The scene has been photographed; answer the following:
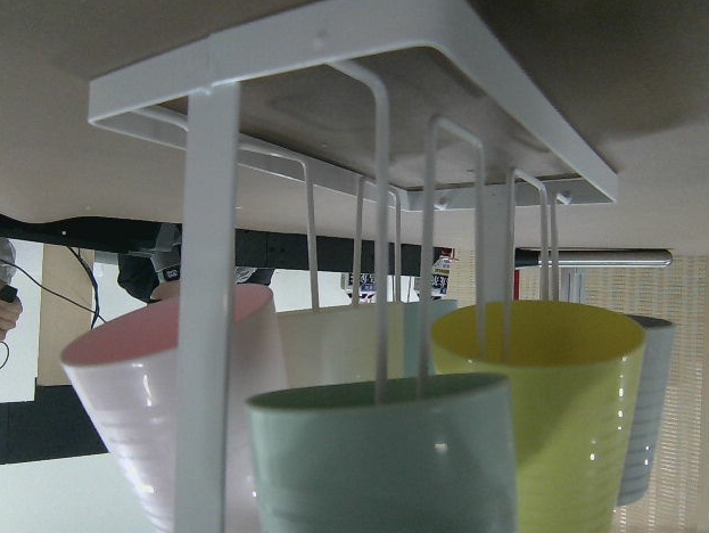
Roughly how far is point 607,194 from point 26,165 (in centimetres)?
33.4

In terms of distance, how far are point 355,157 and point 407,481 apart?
0.623ft

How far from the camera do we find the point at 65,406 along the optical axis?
3.539ft

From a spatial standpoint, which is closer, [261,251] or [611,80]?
[611,80]

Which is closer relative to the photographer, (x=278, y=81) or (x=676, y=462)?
(x=278, y=81)

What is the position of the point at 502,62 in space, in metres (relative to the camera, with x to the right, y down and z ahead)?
(0.039, -0.054, 0.141)

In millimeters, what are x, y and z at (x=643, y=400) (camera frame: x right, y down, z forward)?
(125, 58, 228)

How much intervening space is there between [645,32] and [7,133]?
10.55 inches

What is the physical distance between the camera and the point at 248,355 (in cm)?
17.2

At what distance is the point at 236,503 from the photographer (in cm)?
17.5

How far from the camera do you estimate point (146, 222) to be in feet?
2.08

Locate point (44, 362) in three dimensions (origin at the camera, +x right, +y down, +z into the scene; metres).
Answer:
(-0.628, 0.195, 1.068)

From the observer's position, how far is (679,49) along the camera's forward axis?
0.457 ft

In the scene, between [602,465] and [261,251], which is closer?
[602,465]

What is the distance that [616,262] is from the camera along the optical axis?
0.74 m

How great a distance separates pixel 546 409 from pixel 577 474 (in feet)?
0.09

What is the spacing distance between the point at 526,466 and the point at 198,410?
0.11 metres

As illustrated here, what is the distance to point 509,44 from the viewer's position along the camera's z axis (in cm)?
14.1

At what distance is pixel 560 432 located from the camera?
16.9 centimetres

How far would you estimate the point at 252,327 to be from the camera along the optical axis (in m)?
0.17

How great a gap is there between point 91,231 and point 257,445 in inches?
21.86

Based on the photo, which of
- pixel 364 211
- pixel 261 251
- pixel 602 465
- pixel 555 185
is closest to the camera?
pixel 602 465

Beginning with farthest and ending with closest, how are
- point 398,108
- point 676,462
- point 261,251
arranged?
point 676,462 → point 261,251 → point 398,108
